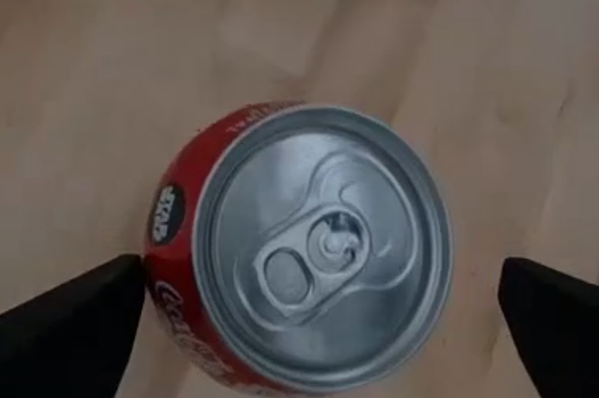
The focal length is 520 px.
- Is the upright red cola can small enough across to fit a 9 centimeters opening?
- yes
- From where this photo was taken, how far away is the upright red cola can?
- Along the camera's viewing axis, the upright red cola can is 9.8 centimeters out.
